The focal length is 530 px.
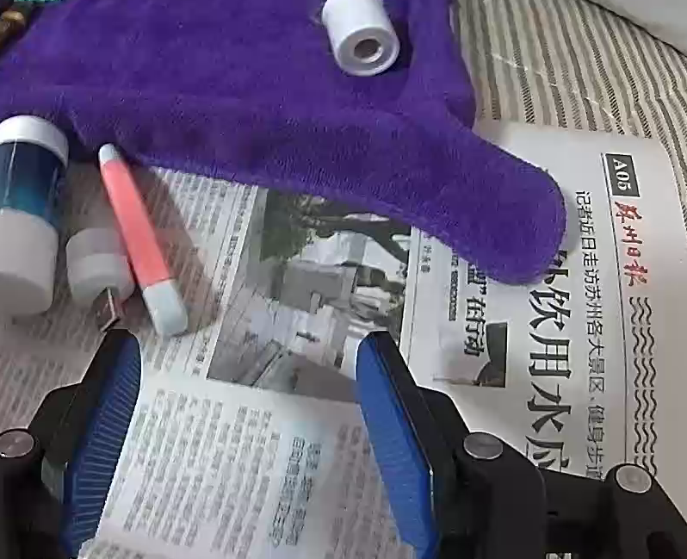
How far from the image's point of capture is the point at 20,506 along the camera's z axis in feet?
0.208

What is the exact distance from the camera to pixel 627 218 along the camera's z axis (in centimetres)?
18.8

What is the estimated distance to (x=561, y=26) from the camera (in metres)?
0.252

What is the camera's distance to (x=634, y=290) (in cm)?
17.6

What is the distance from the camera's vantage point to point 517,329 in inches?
6.85

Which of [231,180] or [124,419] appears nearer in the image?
[124,419]

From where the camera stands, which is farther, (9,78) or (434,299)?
(9,78)

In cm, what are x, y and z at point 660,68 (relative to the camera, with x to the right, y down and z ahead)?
(18.3, -10.7, 24.0)

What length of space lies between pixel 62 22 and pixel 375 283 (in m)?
0.240

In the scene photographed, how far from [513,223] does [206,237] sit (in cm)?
11.0

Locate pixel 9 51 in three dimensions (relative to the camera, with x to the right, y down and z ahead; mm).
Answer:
(-193, -131, 243)

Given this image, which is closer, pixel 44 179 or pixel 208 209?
pixel 44 179

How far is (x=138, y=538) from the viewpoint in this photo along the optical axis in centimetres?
13.8

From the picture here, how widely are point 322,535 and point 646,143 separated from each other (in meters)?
0.200

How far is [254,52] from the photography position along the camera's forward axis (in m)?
0.233

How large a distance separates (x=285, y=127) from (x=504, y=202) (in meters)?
0.077

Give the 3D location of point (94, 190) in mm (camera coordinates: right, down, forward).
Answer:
(-103, -36, 201)

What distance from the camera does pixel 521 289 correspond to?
18.0 centimetres

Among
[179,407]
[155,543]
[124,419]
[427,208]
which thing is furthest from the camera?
[427,208]

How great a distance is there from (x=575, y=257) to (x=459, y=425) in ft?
0.388

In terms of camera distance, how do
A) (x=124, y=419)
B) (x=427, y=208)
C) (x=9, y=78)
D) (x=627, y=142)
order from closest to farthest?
(x=124, y=419)
(x=427, y=208)
(x=627, y=142)
(x=9, y=78)

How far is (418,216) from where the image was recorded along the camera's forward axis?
0.187 m

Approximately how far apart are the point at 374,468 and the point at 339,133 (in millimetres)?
107
